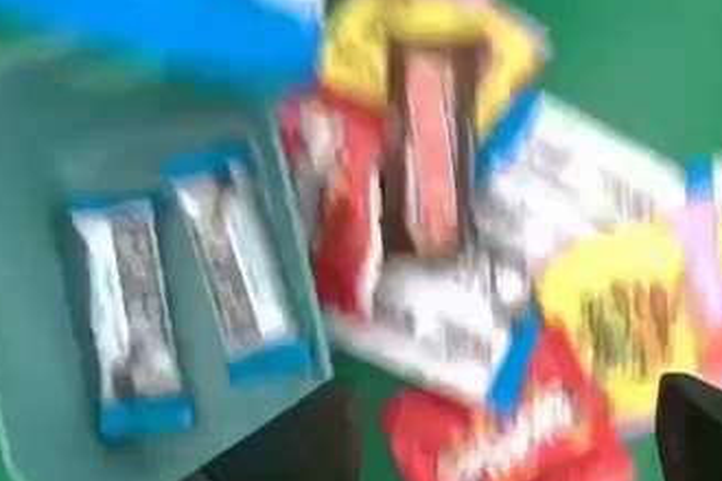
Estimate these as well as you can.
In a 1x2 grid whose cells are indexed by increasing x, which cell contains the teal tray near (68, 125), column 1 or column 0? column 0
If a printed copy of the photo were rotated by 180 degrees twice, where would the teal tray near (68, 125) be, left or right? left
